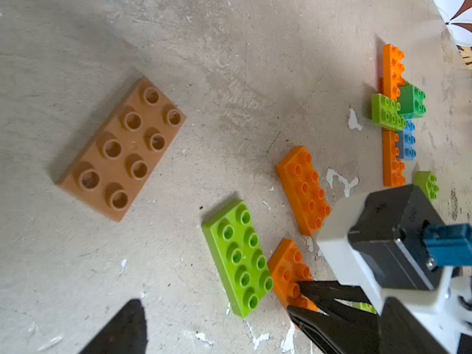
distance from fingertips to the longer lime green brick at (231, 235): 10.3 centimeters
tool tip to the orange brick at (297, 172): 15.7 centimeters
